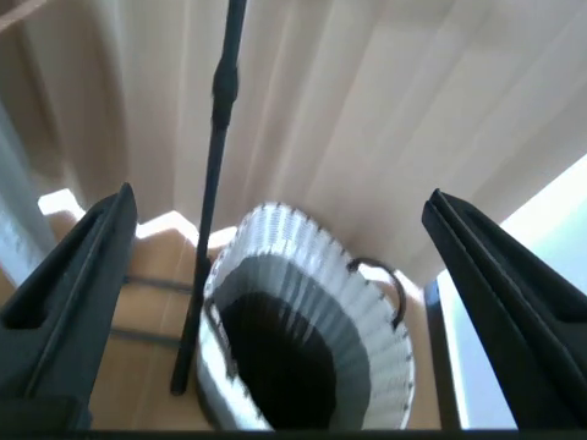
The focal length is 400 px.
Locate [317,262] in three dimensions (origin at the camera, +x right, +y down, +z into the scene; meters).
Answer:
(0.049, 0.090, 0.856)

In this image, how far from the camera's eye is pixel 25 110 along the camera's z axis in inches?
36.37

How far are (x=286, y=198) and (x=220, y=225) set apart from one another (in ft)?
0.80

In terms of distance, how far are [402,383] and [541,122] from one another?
531 millimetres

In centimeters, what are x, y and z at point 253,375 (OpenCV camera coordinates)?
(-9.3, 36.5, 92.7)

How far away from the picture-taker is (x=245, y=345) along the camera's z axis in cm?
95.3

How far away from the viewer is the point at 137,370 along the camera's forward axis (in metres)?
0.96

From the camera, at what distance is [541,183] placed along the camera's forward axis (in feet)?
2.85

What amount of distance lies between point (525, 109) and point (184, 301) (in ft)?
2.94

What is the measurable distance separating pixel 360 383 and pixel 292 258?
28.7cm

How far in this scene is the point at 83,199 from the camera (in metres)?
1.19

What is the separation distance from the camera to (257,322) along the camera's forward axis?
3.215ft

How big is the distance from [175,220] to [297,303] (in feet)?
1.58

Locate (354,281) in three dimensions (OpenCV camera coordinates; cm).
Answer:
(11.2, 11.6, 76.4)

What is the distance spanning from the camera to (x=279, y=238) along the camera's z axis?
0.88 meters

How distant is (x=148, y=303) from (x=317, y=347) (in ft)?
1.53

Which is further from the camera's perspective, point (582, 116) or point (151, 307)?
point (151, 307)

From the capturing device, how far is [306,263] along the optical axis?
0.88 meters

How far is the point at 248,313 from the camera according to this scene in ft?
3.20
